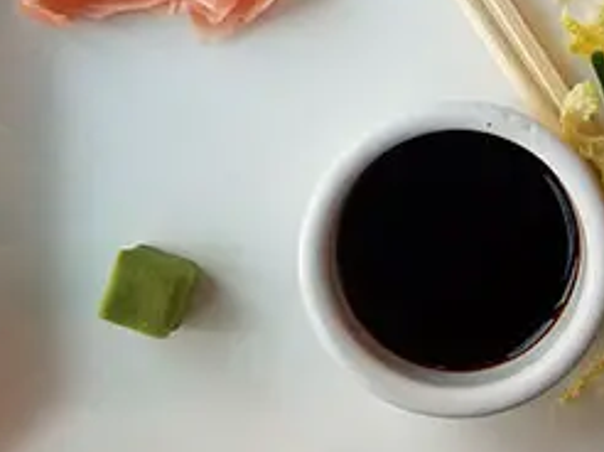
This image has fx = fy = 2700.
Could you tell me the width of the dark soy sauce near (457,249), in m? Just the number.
0.053
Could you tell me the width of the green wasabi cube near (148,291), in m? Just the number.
0.021
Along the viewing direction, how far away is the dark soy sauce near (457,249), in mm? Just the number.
585
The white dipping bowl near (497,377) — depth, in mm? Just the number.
572
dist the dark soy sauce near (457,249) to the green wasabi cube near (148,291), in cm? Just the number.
7.1
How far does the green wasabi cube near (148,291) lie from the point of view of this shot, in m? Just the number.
0.599
